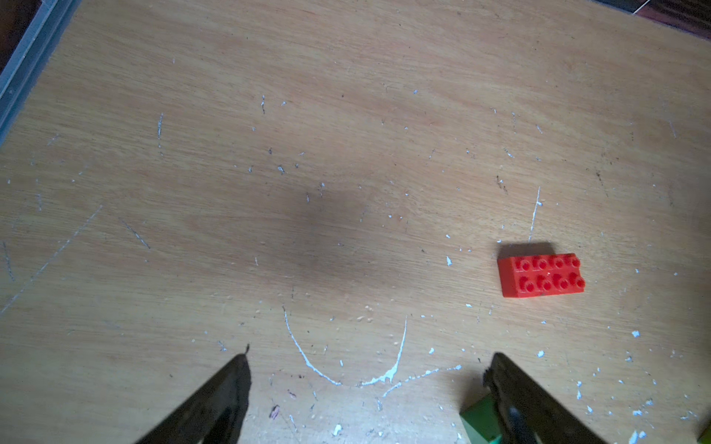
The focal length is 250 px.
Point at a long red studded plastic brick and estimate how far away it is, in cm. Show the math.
Position in the image: (531, 276)
Endpoints: (500, 278), (580, 272)
Size in the image = √((580 − 500)² + (278 − 272)²) = 80 px
Actual size ≈ 6.8 cm
Distance from the camera = focal length × actual size ÷ size in the image = 250 × 6.8 ÷ 80 = 21.2 cm
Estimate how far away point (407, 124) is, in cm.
24.7
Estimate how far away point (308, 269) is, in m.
0.203
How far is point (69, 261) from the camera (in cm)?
17.9
